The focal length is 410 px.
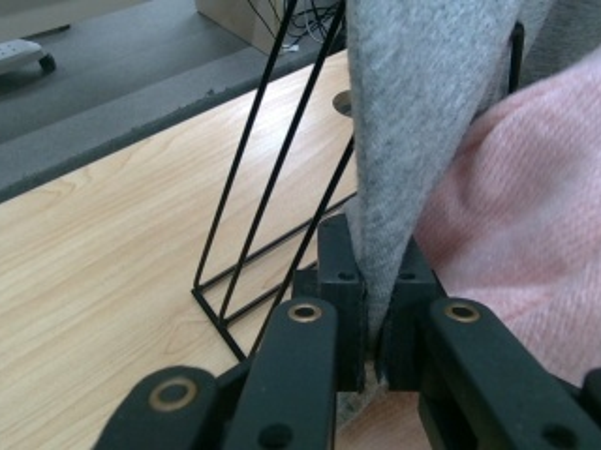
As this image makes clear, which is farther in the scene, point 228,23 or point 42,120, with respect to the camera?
point 228,23

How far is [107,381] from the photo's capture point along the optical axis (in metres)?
0.23

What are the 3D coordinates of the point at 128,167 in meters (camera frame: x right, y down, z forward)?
(-0.140, -0.047, 0.339)

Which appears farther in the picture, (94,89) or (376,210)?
(94,89)

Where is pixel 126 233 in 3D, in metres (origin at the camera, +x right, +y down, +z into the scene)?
(-0.123, 0.006, 0.295)

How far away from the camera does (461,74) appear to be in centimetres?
7.2

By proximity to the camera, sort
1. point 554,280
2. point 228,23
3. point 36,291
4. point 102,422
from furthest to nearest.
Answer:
1. point 228,23
2. point 36,291
3. point 102,422
4. point 554,280

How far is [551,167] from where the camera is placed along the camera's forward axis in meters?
0.09

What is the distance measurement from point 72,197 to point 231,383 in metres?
0.30

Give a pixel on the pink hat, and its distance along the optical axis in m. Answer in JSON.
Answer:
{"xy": [579, 214], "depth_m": 0.079}

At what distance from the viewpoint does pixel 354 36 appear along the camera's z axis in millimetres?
66

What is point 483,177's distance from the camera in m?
0.10

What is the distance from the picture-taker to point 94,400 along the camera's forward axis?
222 mm

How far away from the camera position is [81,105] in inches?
53.85

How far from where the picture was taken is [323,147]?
35.2 cm

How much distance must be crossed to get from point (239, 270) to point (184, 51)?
5.224ft

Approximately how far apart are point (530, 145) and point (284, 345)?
3.02 inches

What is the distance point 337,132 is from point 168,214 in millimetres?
163
